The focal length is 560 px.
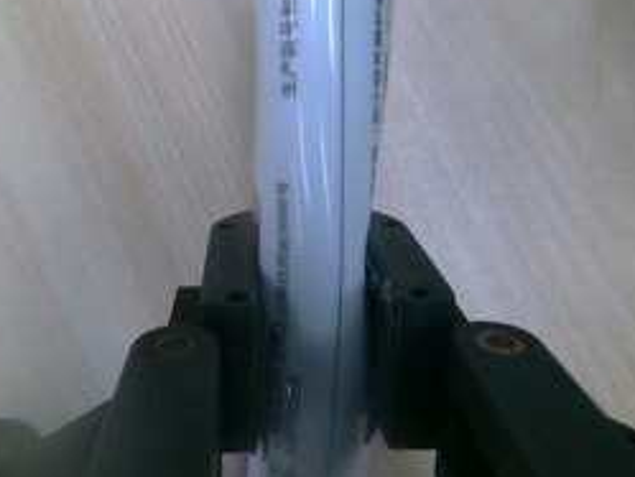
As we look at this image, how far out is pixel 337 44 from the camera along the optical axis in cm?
7.1

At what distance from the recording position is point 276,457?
0.086 meters

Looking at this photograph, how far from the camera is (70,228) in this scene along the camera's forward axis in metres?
0.123

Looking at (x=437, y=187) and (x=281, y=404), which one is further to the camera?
(x=437, y=187)

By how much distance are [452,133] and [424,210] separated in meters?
0.018

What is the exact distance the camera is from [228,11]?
122mm

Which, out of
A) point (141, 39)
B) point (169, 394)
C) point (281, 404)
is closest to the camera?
point (169, 394)

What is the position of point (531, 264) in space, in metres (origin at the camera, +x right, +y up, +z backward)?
(0.047, -0.006, -0.130)

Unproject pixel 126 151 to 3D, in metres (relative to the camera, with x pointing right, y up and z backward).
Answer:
(-0.044, 0.020, -0.122)

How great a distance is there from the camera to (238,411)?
0.079 m

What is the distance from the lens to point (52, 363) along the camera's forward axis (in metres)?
0.125

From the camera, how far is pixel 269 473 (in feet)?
0.286

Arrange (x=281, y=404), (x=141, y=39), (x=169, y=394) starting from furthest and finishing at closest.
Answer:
(x=141, y=39) → (x=281, y=404) → (x=169, y=394)

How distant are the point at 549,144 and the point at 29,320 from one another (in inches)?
4.92

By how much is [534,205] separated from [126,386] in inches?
3.91

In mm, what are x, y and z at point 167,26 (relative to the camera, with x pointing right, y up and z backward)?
(-34, 48, -121)

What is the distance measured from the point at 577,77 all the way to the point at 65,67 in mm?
115

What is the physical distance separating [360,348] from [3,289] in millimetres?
89

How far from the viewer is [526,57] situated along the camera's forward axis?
0.126m

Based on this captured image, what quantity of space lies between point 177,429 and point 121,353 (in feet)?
0.254

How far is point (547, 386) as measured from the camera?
0.066 meters

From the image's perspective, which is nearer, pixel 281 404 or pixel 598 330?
pixel 281 404

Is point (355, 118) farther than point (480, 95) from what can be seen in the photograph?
No
